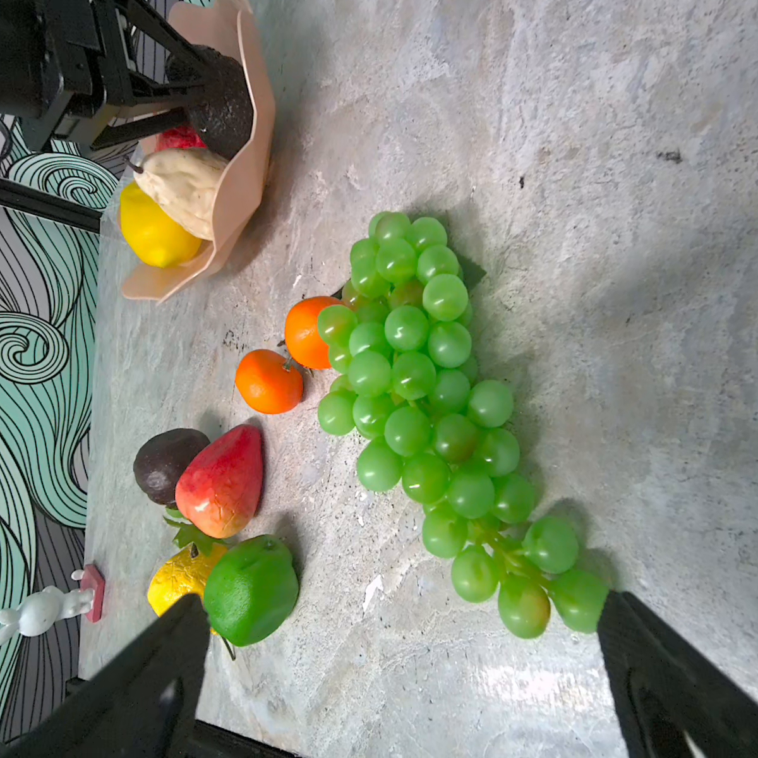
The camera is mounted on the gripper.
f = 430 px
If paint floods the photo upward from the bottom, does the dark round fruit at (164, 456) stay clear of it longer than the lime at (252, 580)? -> Yes.
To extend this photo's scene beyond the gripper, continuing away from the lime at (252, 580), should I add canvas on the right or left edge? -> Right.
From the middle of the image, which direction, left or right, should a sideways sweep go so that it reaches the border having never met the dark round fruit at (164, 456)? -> Right.
